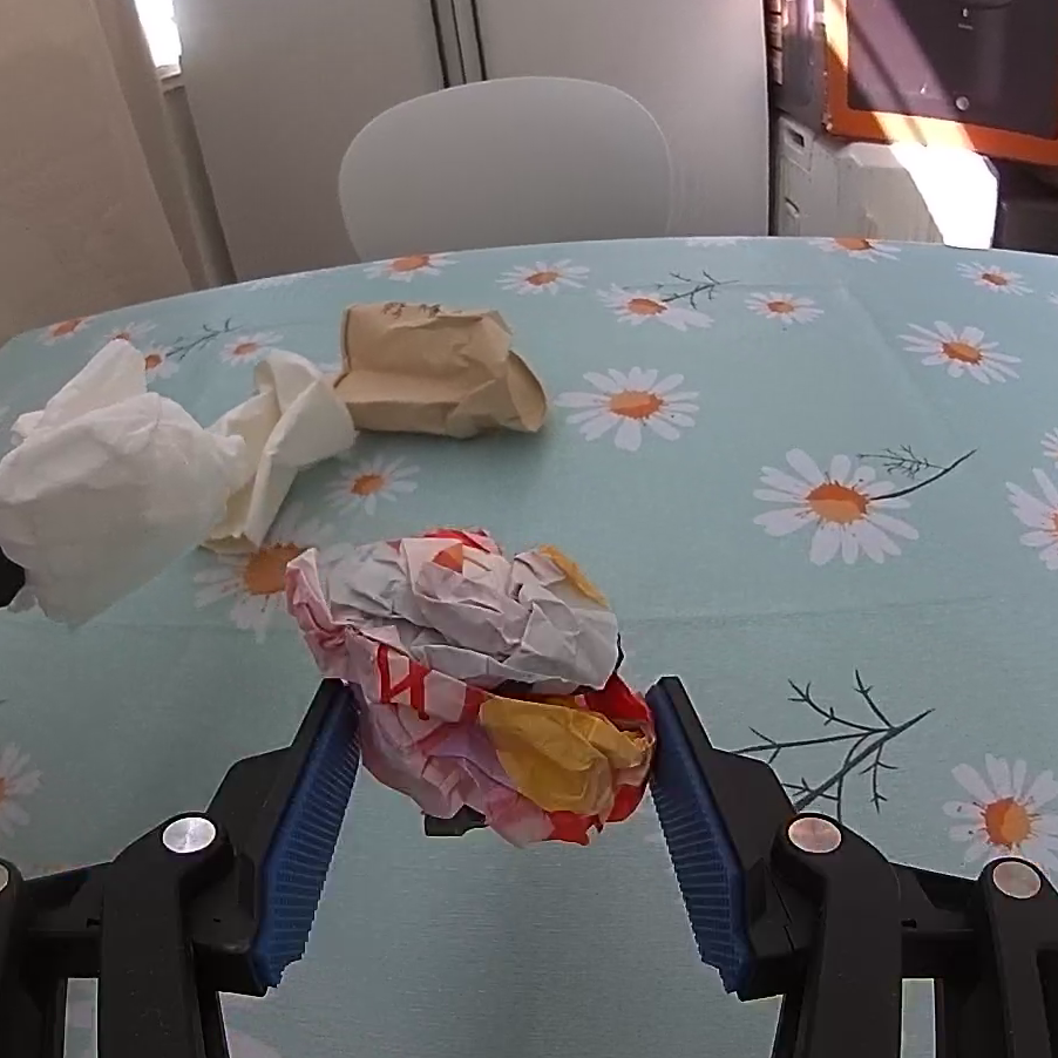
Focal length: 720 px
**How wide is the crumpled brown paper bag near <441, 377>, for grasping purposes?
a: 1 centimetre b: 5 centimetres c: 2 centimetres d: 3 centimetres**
b: 5 centimetres

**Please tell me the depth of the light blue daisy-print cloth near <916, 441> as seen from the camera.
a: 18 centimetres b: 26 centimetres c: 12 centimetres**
b: 26 centimetres

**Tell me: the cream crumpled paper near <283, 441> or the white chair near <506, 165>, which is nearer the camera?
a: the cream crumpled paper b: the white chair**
a: the cream crumpled paper

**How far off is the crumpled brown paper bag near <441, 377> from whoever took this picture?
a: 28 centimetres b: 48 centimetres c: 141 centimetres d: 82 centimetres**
a: 28 centimetres

